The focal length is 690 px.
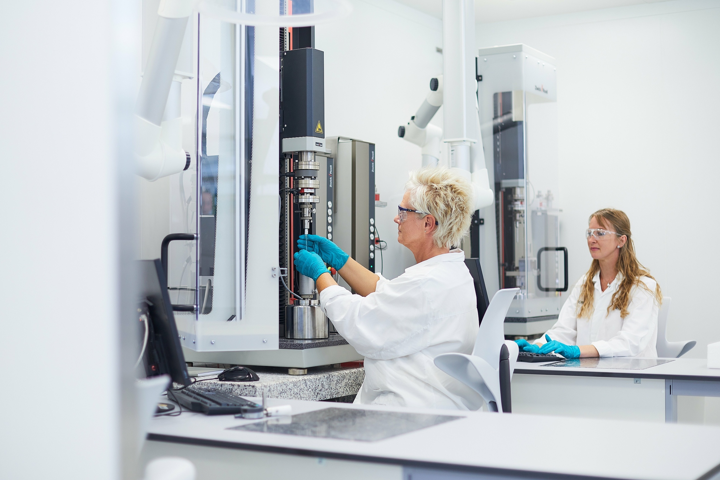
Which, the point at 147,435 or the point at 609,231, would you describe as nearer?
the point at 147,435

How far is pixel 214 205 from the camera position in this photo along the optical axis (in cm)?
218

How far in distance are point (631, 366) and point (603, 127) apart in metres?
2.71

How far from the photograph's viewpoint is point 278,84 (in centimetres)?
238

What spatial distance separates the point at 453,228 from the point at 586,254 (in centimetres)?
293

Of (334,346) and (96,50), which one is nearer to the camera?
(96,50)

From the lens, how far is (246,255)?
227 centimetres

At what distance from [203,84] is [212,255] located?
528 millimetres

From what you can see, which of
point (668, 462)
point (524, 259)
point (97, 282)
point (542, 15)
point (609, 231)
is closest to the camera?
point (97, 282)

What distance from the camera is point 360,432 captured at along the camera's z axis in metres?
1.38

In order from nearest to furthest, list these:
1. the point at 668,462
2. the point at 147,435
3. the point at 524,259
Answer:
the point at 147,435 → the point at 668,462 → the point at 524,259

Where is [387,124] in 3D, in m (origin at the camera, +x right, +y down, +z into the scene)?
(0.18, -0.77, 4.62)

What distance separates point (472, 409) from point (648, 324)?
4.61 feet

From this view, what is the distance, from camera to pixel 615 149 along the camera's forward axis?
16.0ft

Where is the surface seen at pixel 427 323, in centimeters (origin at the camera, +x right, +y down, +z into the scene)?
(20, 25, 205)

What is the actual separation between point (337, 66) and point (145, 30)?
6.75ft

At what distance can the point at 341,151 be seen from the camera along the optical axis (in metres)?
3.44

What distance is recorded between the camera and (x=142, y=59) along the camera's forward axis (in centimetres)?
232

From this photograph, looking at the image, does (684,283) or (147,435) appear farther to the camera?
(684,283)

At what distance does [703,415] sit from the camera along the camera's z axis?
9.73 ft

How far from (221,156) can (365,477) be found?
128cm

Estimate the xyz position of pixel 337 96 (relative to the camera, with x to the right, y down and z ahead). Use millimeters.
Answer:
(-133, -862, 4166)

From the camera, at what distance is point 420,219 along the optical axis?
2.30m
